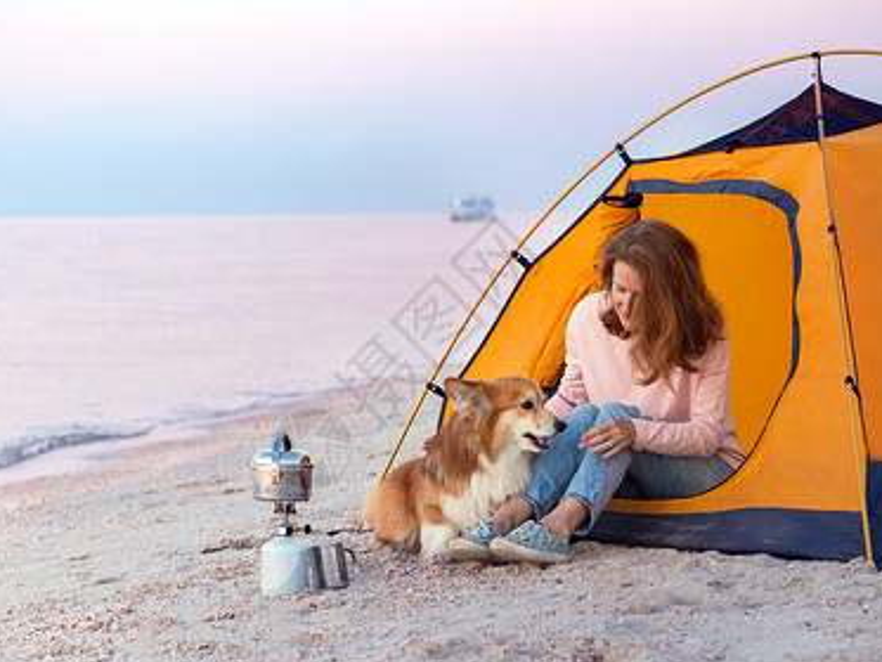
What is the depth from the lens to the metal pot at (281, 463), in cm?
397.7
